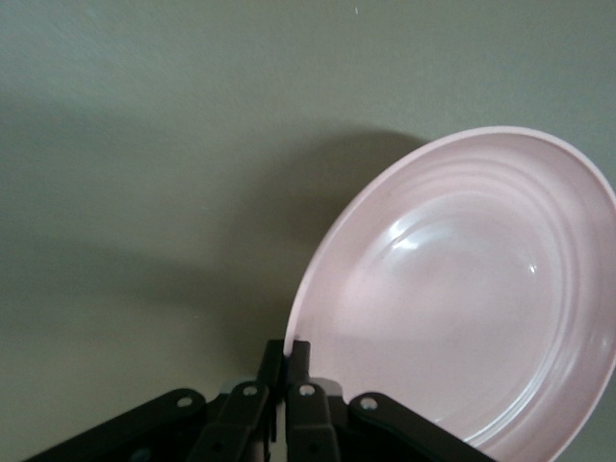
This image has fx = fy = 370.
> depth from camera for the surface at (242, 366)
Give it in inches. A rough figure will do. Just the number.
10
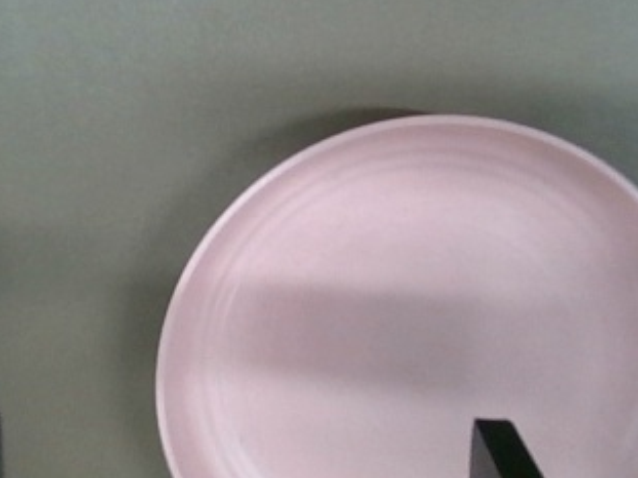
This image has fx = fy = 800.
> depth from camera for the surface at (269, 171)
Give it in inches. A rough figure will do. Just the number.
12
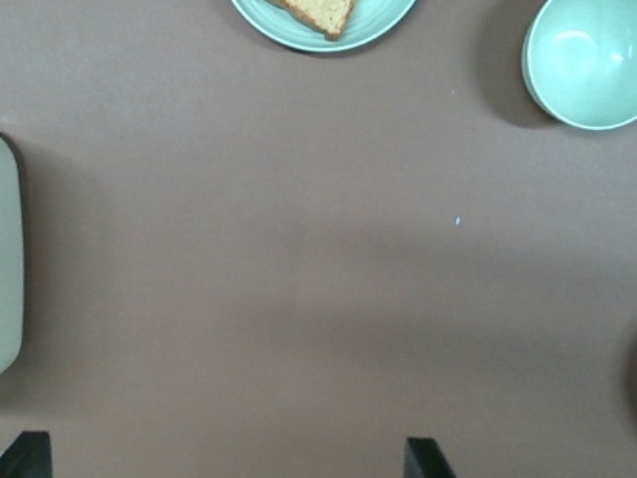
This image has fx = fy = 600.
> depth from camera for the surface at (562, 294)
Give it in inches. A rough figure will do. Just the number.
25
